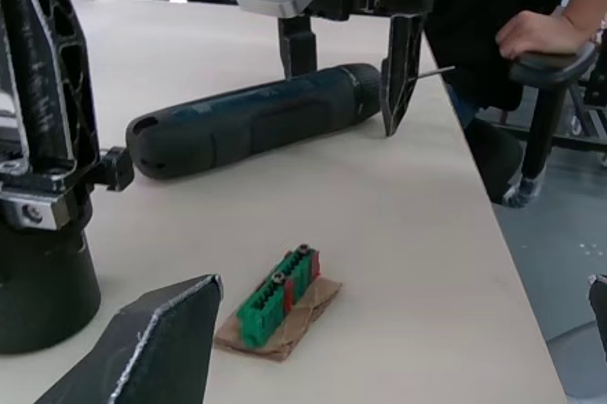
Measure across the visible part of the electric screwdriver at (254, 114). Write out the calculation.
Actual size ≈ 3.6 cm
Opposite edges: (248, 89), (263, 150)
Size in pixels = √((263 − 248)² + (150 − 89)²) = 63 px
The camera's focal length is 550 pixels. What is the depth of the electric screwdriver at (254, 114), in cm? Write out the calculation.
Distance from the camera = focal length × actual size / size in pixels = 550 × 3.6 / 63 = 31.4 cm
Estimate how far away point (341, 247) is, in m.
0.264
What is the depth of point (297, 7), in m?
0.277
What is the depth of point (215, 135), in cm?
30.1
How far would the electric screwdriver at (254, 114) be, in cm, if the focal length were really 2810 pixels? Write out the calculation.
Distance from the camera = focal length × actual size / size in pixels = 2810 × 3.6 / 63 = 160.6 cm
